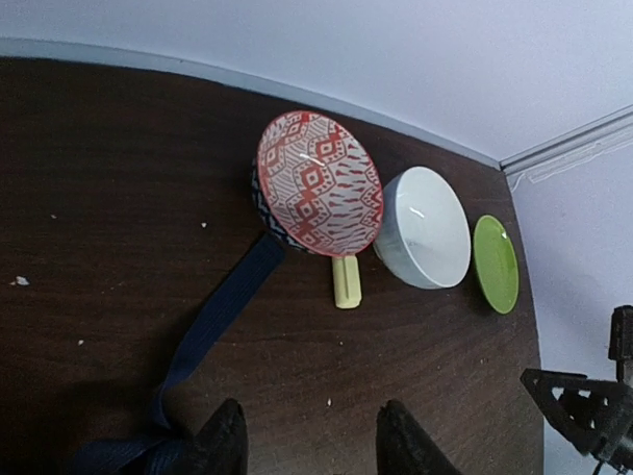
lateral correction for the white bowl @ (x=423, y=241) (cm; count right as positive)	+12.0
TCP to the white bowl along tool axis (cm)	27.0
